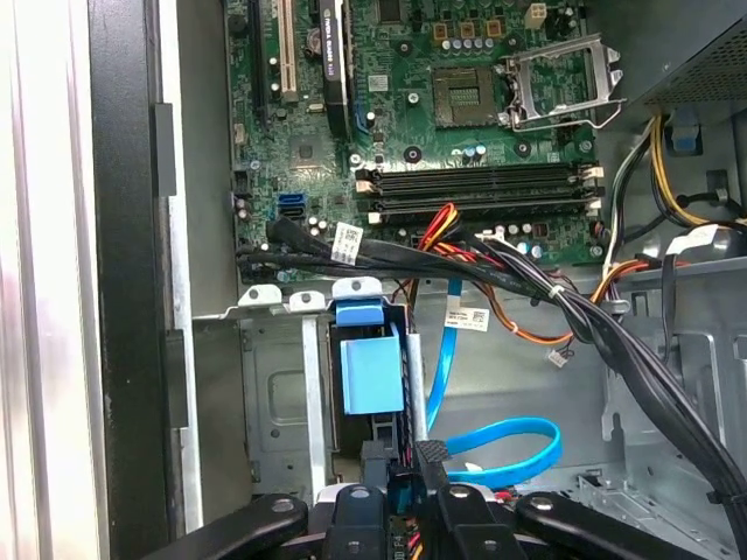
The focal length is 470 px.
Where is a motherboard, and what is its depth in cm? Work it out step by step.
Pixel: (371, 116)
Edge pixels: (234, 132), (593, 132)
Span in the image = 593 - 234 = 359 px
Real span ≈ 24.1 cm
Distance from the camera = focal length × real span / span in the image = 470 × 24.1 / 359 = 31.6 cm
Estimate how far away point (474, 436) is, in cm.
18.3
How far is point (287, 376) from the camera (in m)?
0.31
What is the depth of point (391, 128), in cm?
31.1
